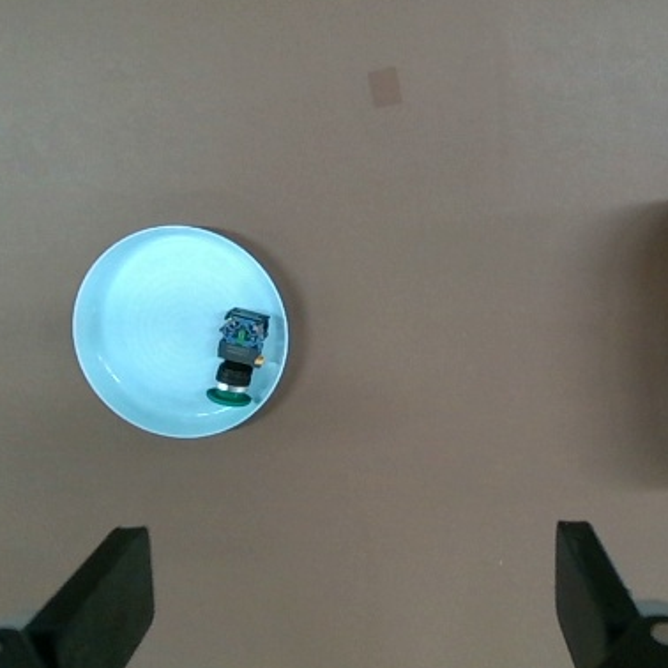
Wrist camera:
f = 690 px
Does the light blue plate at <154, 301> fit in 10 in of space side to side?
yep
